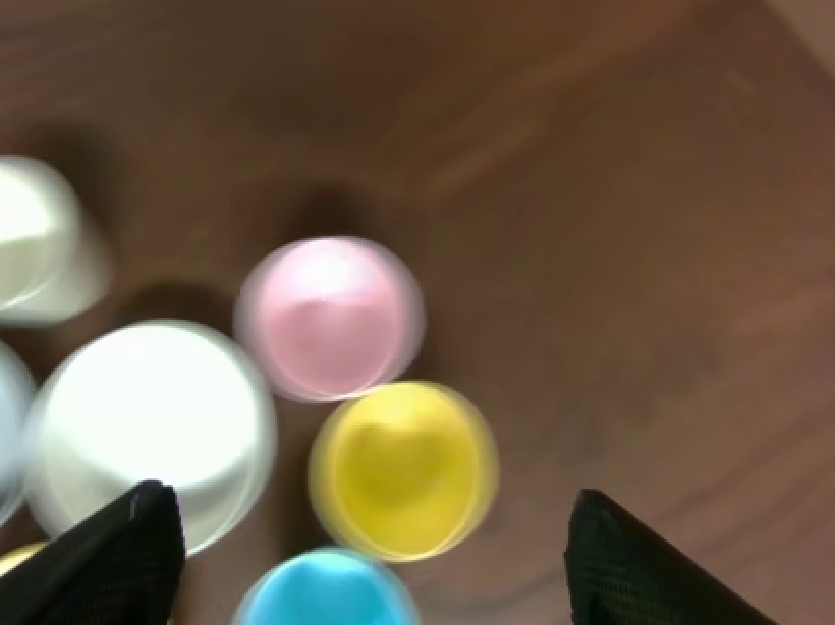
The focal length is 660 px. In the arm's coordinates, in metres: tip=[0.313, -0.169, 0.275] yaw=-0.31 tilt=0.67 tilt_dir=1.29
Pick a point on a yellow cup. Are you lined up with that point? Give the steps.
Yellow cup: pixel (404, 452)
Where the gripper would land if lowered straight down: (376, 480)
Offset right in the picture ≈ 0.015 m
Offset up in the picture ≈ 0.015 m
Picture right, in the arm's axes = (cos(yaw), sin(yaw)) = (cos(-0.31), sin(-0.31)) = (0.952, -0.305)
Picture up, in the arm's axes = (-sin(yaw), cos(yaw)) = (0.305, 0.952)
Move = offset right × picture right + offset up × picture up = 0.015 × (0.952, -0.305) + 0.015 × (0.305, 0.952) = (0.019, 0.010) m
Target = tip + move = (0.313, -0.169) + (0.019, 0.010) = (0.332, -0.159) m
Distance to move = √(0.019² + 0.010²) = 0.021 m
Lined up (within 0.02 m)? 0.021 ≥ 0.02, so no
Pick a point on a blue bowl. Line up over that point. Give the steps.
Blue bowl: pixel (326, 609)
Where the gripper would land if lowered straight down: (376, 480)
Offset right in the picture ≈ -0.027 m
Offset up in the picture ≈ -0.069 m
Picture right, in the arm's axes = (cos(yaw), sin(yaw)) = (cos(-0.31), sin(-0.31)) = (0.952, -0.305)
Picture up, in the arm's axes = (-sin(yaw), cos(yaw)) = (0.305, 0.952)
Move = offset right × picture right + offset up × picture up = -0.027 × (0.952, -0.305) + (-0.069) × (0.305, 0.952) = (-0.047, -0.057) m
Target = tip + move = (0.313, -0.169) + (-0.047, -0.057) = (0.266, -0.226) m
Distance to move = √((-0.047)² + (-0.057)²) = 0.074 m
Lined up already (within 0.02 m)? 0.074 ≥ 0.02, so no
